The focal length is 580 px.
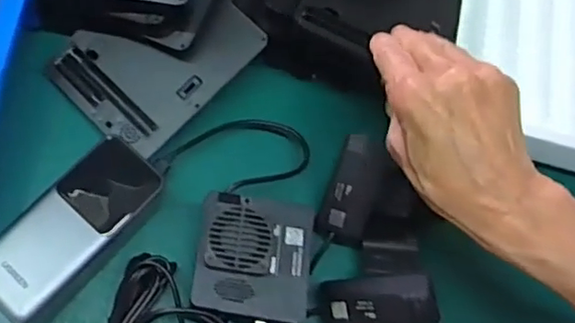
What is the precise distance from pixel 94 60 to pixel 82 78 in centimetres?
1.7

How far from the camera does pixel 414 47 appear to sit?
0.38 m

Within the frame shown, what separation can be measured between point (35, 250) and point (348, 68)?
263 millimetres

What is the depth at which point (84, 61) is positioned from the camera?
42.2 cm

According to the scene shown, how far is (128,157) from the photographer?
0.37m

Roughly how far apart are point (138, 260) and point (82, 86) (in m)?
0.14

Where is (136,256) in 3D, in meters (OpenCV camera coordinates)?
(-0.103, 0.065, 0.385)

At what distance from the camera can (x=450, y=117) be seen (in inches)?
13.18

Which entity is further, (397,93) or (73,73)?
(73,73)

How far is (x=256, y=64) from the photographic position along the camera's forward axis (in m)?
0.49

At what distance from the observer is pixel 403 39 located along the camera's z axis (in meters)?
0.39

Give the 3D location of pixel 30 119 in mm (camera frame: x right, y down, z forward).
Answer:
(-193, -32, 411)

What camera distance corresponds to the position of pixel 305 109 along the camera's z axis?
461 mm

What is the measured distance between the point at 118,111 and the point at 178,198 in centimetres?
7.8

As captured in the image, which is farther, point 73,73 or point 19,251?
point 73,73

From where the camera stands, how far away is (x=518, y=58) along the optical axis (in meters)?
0.51

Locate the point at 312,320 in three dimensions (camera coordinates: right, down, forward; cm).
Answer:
(1.4, 11.0, 41.5)

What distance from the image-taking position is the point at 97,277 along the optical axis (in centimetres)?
38.7

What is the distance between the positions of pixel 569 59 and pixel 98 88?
36.6 centimetres

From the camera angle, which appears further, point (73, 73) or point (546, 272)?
point (73, 73)

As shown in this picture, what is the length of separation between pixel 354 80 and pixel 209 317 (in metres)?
0.21
